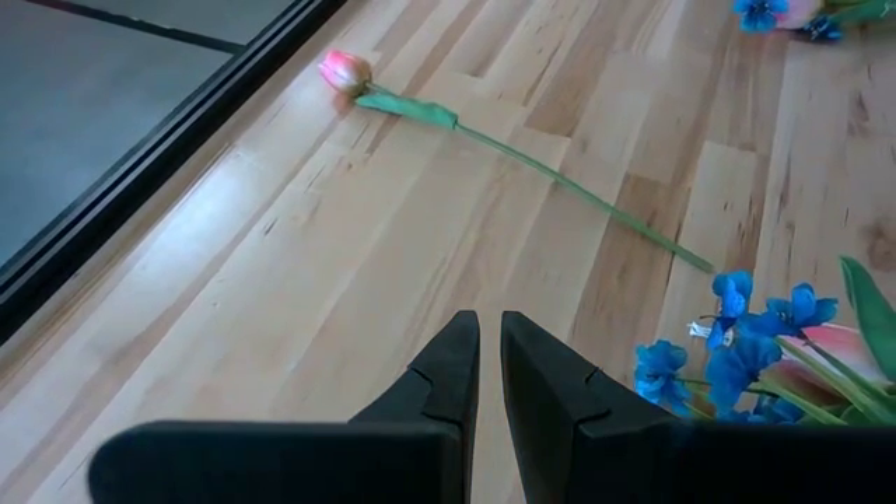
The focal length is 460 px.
Using clock directions with 12 straight ahead, is the broad green leaf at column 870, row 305 nearer 3 o'clock or 9 o'clock for someone in front of the camera facing it?
Answer:
9 o'clock
For a grab at the centre of this view, which way would the grab be too far relative to the broad green leaf, right or left?
Answer:
left
